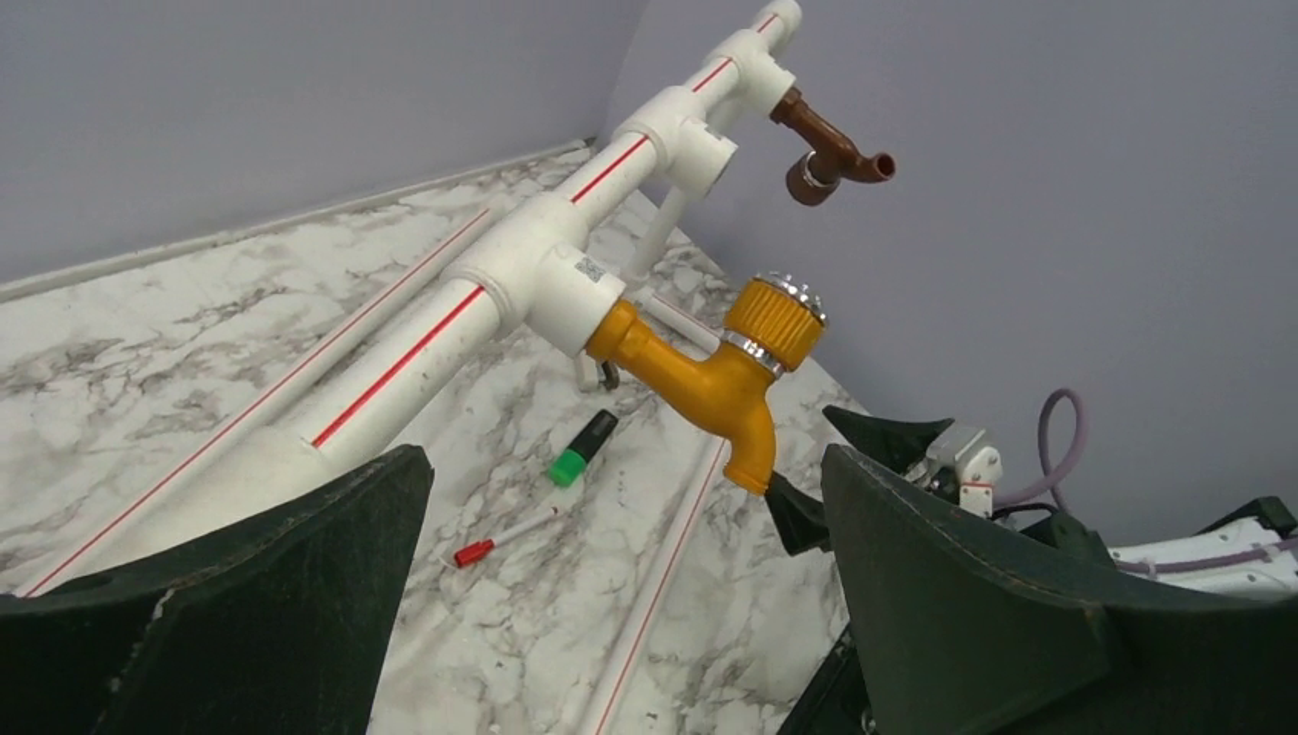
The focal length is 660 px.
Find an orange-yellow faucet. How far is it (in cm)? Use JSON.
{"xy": [714, 389], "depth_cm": 26.7}
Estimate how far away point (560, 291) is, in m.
0.250
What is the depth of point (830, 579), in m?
0.714
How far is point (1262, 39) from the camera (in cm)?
55.2
